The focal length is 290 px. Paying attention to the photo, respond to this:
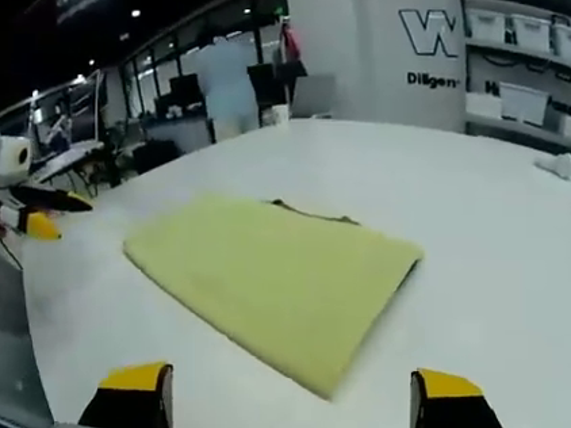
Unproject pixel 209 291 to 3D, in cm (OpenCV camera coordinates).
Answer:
(-8.3, 8.3, 29.4)

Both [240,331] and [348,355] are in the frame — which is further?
[240,331]

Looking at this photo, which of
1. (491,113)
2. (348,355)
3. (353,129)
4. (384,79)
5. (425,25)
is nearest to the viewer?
(348,355)

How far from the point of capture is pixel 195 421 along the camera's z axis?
0.528 ft

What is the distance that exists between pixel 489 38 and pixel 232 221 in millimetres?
2091

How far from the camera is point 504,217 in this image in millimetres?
356

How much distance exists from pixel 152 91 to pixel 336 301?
21.123 ft

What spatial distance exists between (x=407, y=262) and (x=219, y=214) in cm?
29.6

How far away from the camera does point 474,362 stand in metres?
0.172

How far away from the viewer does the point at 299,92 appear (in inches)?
99.47

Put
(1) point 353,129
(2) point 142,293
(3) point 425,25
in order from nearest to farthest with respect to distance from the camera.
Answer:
(2) point 142,293 < (1) point 353,129 < (3) point 425,25

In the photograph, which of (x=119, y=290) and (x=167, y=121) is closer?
(x=119, y=290)

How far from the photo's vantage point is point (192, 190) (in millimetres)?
586

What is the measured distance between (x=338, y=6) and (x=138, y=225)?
2665 mm

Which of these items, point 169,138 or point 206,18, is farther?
point 206,18

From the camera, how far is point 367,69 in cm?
240.6

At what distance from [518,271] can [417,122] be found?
2.544 m

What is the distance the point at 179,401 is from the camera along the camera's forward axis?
17.7 cm

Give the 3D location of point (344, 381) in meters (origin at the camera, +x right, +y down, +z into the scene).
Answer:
(0.044, 0.123, 0.183)

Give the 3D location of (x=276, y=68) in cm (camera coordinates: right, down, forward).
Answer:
(-8.8, -147.3, 263.1)

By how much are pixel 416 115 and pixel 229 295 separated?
2667 mm

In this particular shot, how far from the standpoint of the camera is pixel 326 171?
1.921 ft

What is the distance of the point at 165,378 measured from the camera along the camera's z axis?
8.7 centimetres
